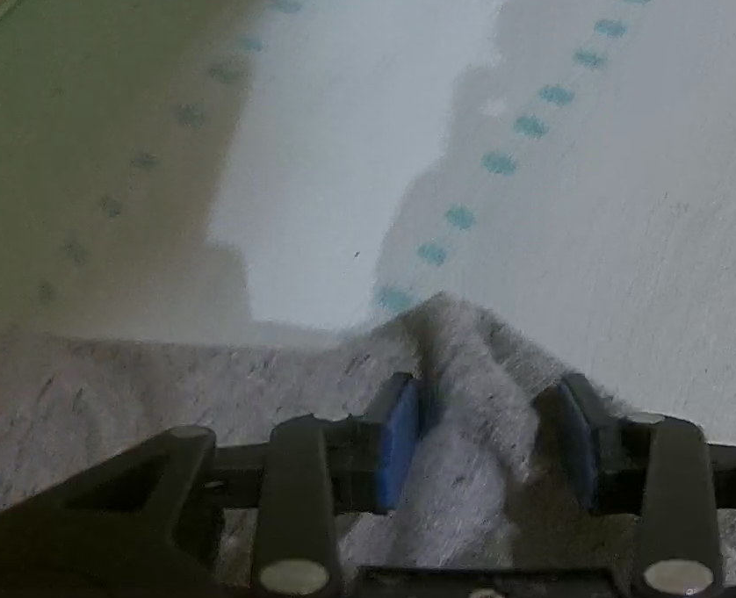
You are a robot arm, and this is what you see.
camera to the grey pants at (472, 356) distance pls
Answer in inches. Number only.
6.1
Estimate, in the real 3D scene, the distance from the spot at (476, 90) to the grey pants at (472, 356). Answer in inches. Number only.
4.7
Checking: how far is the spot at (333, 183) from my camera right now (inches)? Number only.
9.5
